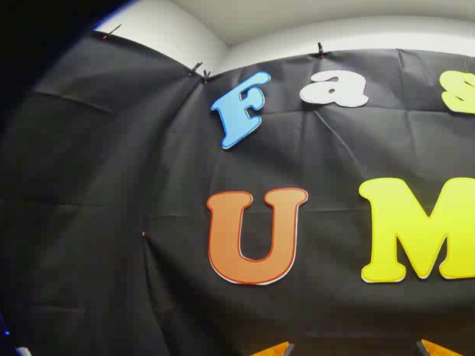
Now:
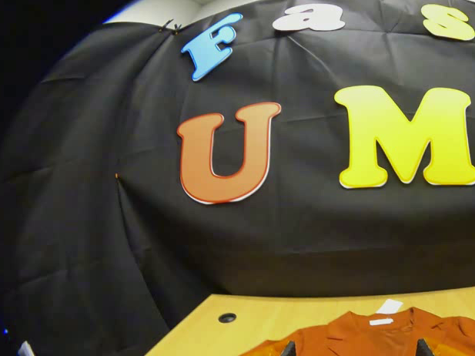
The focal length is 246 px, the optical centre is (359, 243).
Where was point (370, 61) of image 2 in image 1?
[393, 147]
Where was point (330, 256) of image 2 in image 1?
[349, 340]
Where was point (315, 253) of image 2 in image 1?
[334, 338]
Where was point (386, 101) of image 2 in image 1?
[407, 195]
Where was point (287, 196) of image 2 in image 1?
[311, 286]
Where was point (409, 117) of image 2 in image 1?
[427, 212]
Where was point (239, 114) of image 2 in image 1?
[268, 197]
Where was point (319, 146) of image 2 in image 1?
[343, 238]
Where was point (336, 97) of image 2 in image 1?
[361, 190]
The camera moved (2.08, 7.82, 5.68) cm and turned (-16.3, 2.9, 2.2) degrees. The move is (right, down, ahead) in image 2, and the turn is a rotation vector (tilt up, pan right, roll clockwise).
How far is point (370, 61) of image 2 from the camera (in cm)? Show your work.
In image 1: (393, 147)
Lens distortion: too large to triangulate
Depth ≈ 49.2 cm
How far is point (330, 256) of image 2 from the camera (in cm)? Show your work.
In image 1: (349, 340)
Lens distortion: too large to triangulate
Depth ≈ 61.9 cm
